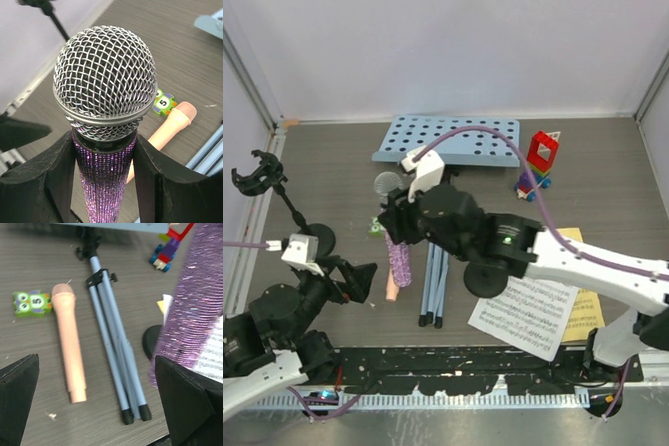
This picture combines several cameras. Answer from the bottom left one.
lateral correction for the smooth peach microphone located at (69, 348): Left
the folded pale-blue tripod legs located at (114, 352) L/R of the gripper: Right
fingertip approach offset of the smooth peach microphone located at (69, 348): 5.1 inches
